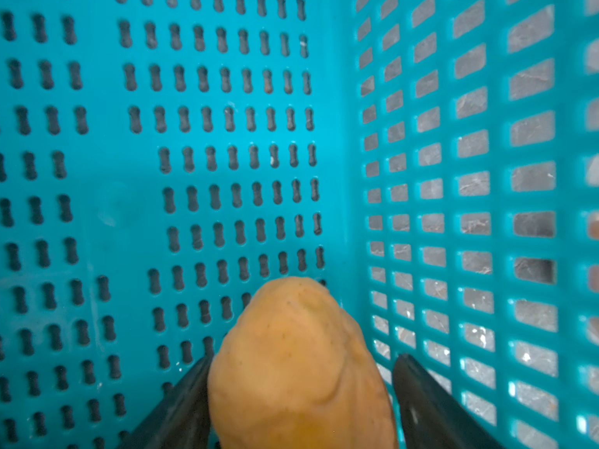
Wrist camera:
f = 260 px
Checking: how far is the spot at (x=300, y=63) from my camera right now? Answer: Its depth is about 117 mm.
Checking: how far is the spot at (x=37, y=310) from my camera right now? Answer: Its depth is about 99 mm.
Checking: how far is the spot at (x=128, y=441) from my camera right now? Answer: Its depth is about 61 mm.
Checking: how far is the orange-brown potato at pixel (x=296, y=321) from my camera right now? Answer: Its depth is about 77 mm.
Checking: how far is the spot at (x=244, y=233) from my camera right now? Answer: Its depth is about 116 mm.
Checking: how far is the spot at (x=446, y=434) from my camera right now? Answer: Its depth is about 60 mm.
